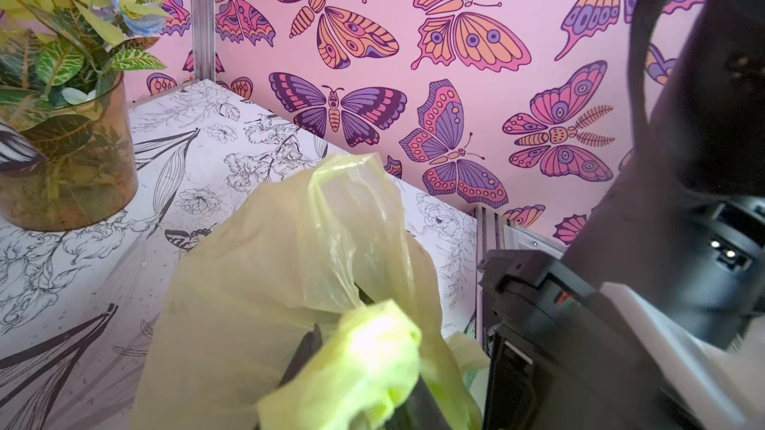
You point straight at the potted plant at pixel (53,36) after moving 275 mm left and 85 mm up.
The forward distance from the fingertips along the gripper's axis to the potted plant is 231 mm.
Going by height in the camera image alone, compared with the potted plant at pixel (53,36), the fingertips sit lower.
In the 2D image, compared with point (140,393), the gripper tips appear higher.
